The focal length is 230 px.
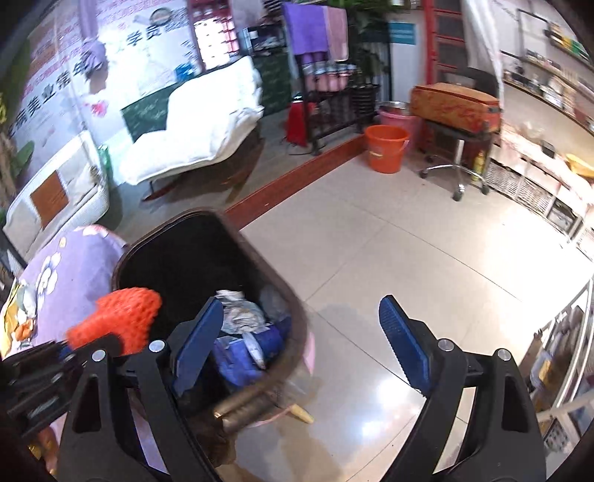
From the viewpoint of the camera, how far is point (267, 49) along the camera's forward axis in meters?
1.955

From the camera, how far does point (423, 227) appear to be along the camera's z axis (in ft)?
3.379

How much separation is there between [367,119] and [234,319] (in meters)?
1.741

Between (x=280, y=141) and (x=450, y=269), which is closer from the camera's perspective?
(x=450, y=269)

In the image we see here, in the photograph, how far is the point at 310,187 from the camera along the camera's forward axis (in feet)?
4.566

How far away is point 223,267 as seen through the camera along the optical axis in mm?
396

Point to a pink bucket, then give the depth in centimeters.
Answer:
(397,120), 137.6 centimeters

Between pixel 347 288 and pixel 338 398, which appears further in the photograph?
pixel 347 288

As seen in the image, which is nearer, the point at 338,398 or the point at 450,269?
the point at 338,398

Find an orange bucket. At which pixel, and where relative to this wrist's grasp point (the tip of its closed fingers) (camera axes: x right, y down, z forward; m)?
(386, 148), offset (0.522, -0.603, 1.131)

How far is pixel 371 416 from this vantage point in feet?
1.735

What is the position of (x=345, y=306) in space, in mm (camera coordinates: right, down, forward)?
(165, 248, 820)

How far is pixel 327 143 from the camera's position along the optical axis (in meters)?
1.490

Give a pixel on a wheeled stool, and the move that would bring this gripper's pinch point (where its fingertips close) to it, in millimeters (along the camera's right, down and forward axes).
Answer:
(459, 152), offset (1003, -598, 989)

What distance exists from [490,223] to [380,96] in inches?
53.92

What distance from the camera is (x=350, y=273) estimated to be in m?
0.921

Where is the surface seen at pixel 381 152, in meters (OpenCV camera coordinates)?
(0.504, -0.552, 1.294)

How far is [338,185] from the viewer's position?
53.58 inches

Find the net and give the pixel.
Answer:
(122, 319)

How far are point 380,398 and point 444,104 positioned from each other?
135.2 centimetres

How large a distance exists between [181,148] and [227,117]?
28.9 centimetres
